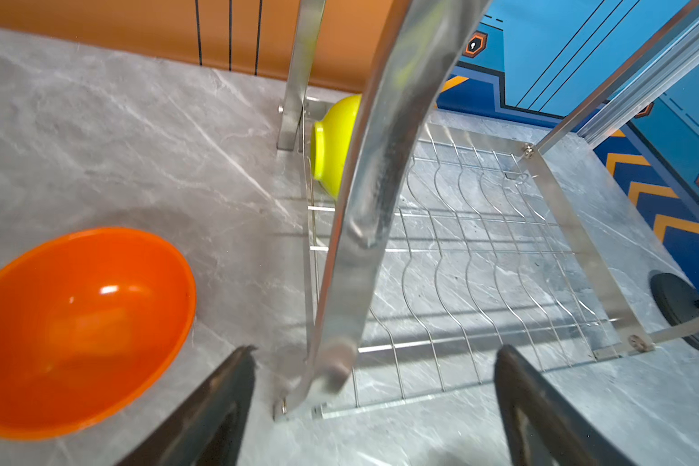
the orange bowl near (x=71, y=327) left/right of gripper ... left
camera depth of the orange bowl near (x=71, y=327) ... 198 millimeters
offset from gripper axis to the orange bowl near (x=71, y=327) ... 199 millimeters to the left / 76 millimeters down
